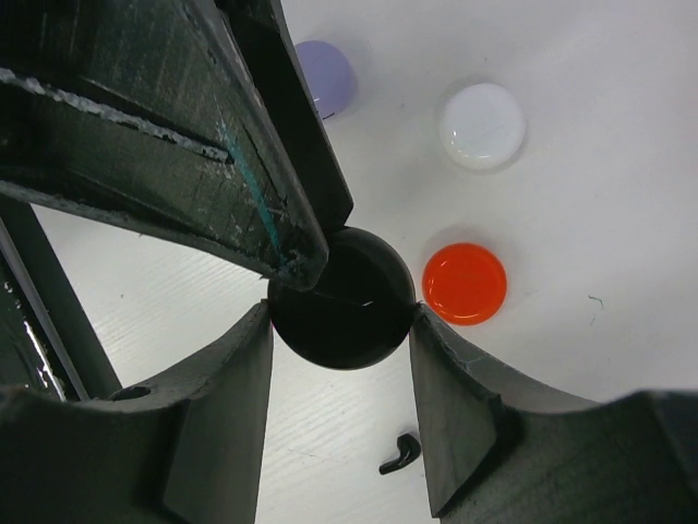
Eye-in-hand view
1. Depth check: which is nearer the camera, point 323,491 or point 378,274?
Point 378,274
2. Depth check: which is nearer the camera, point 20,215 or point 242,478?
Point 242,478
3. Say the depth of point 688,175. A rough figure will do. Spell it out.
Twenty-four centimetres
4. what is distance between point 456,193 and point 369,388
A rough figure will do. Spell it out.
Thirteen centimetres
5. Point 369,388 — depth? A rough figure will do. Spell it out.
Twenty-seven centimetres
